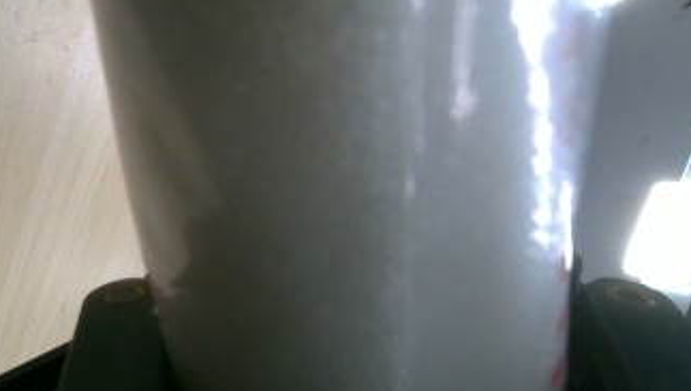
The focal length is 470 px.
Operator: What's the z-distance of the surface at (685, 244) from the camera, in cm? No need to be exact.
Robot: Around 173 cm.
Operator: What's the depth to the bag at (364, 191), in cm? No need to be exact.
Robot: That's 6 cm.
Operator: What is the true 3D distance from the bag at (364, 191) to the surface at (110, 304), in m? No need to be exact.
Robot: Looks like 0.05 m.
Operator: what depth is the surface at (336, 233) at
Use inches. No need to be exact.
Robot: Approximately 2 in.
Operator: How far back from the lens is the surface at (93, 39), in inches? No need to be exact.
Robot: It's 9 in away.
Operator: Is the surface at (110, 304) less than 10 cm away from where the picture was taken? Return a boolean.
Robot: true
